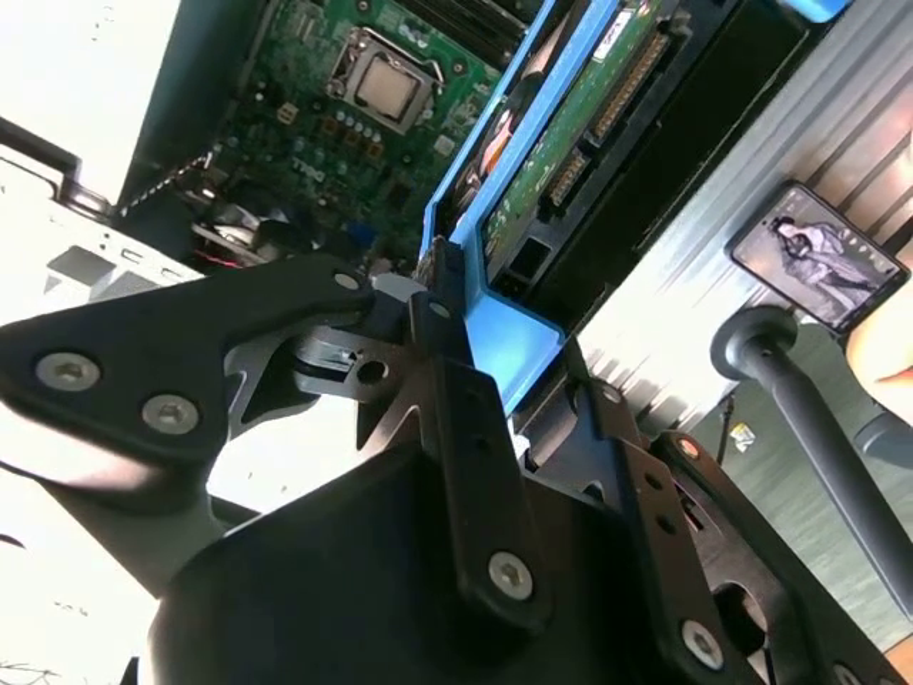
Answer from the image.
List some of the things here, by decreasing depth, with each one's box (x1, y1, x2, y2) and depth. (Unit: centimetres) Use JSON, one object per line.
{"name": "black metal rod", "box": [740, 338, 913, 618], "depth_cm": 46.1}
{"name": "green circuit board", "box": [214, 0, 501, 260], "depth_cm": 41.1}
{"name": "green circuit board", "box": [484, 0, 665, 275], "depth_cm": 11.3}

